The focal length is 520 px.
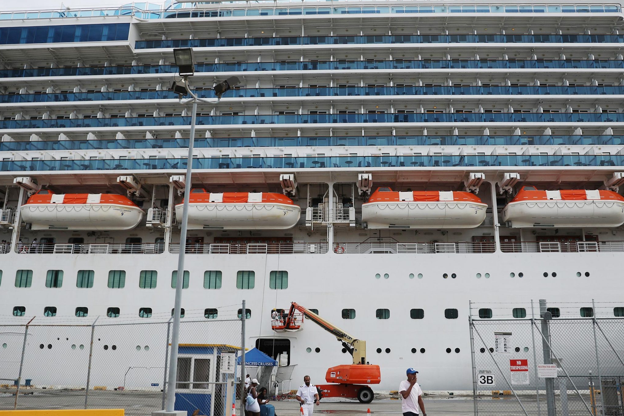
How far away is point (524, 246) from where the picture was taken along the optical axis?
73.4ft

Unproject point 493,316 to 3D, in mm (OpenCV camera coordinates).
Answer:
(7195, 4300, 20114)

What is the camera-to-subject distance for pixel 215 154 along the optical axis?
24.1 metres

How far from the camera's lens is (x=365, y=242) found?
77.2 ft

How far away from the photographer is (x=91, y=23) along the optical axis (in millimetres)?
28164

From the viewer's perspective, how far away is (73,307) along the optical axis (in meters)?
22.3

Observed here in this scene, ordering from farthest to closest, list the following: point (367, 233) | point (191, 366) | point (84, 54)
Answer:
point (84, 54), point (367, 233), point (191, 366)

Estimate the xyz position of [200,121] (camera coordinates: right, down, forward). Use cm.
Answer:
(-539, -420, 2559)

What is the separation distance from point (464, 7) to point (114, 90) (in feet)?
62.4

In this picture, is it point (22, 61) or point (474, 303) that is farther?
point (22, 61)

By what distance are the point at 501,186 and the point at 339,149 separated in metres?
7.51

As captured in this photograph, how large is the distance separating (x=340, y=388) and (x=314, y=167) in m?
9.50

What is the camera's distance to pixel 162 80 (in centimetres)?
2741

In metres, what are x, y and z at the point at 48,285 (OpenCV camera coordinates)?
(-11.21, 3.31, 22.74)

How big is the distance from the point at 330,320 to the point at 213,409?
31.2 ft

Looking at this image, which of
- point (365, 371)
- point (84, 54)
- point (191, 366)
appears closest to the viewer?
point (191, 366)

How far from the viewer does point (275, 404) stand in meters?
18.9

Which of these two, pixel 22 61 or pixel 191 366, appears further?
pixel 22 61

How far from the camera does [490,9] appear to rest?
27018 mm

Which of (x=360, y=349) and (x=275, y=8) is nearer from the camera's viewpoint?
(x=360, y=349)

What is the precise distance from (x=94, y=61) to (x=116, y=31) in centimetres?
231

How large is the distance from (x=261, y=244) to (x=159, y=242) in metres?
5.12

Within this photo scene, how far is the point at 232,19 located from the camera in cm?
2777
